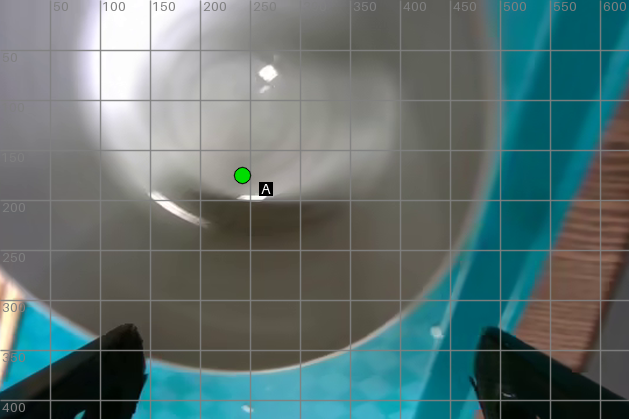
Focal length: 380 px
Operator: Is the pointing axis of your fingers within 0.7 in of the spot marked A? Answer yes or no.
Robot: no
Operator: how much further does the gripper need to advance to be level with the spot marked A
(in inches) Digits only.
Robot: 1.8
